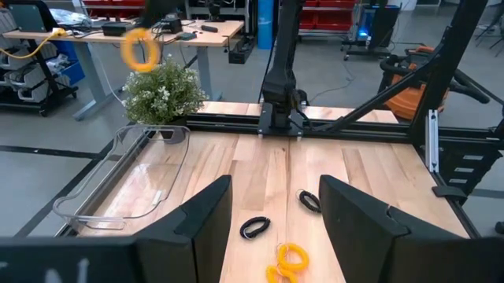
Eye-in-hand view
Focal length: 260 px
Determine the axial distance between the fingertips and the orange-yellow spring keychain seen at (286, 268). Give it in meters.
0.223

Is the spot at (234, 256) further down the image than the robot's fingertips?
yes

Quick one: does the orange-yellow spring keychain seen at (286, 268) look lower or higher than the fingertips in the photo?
lower

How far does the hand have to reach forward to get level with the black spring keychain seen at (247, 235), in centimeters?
28.4

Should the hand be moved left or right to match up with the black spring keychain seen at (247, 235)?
left

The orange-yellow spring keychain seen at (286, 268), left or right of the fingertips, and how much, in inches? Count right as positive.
1.6

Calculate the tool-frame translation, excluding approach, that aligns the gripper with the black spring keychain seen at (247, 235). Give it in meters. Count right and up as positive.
[-0.023, -0.261]

